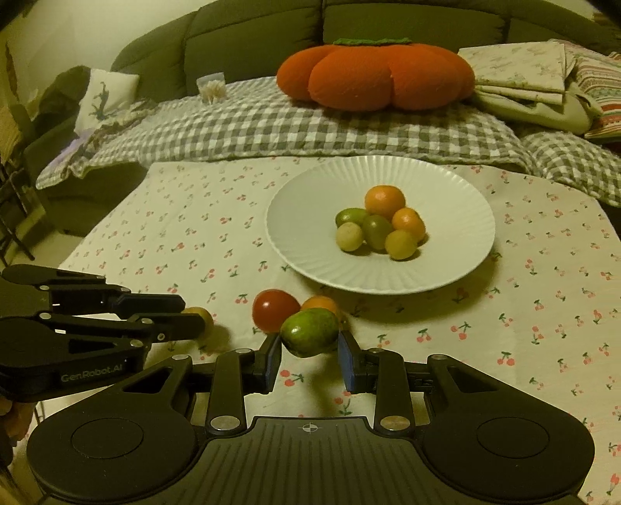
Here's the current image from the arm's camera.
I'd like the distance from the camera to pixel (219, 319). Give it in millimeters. Approximately 234 millimeters
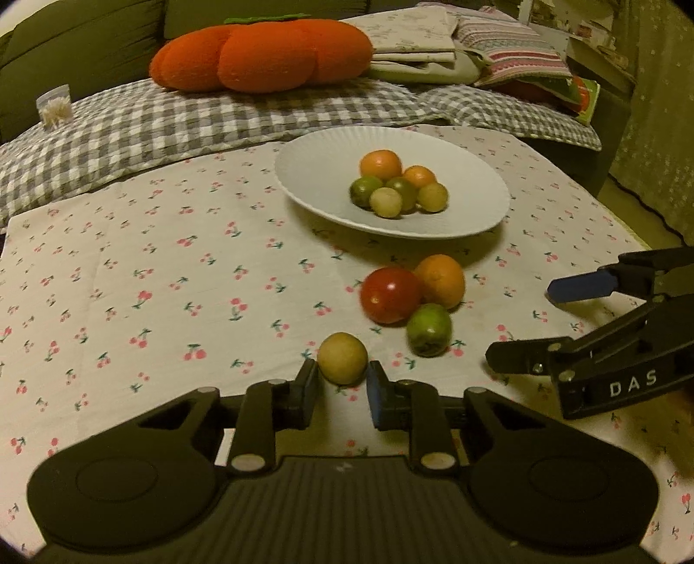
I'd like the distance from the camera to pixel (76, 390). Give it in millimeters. Approximately 147 millimeters
